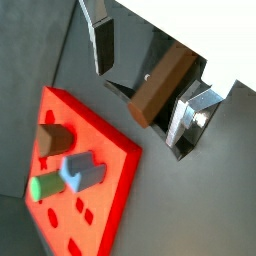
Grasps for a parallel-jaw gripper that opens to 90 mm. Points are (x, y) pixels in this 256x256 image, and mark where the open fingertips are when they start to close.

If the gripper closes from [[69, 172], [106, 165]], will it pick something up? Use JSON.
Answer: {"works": true}

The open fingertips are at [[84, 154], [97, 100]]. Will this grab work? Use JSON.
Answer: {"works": false, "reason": "finger_hits_object"}

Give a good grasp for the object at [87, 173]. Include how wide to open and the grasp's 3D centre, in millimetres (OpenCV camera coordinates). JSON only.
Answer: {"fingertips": [[77, 136], [96, 204]], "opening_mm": 83, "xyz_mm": [-58, 45, 237]}

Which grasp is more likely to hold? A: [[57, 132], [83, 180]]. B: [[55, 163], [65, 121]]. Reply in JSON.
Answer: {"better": "B", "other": "finger_hits_object"}

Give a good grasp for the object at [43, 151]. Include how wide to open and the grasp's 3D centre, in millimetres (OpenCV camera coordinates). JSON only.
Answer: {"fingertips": [[57, 115], [60, 162]], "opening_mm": 63, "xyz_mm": [-116, 13, 275]}

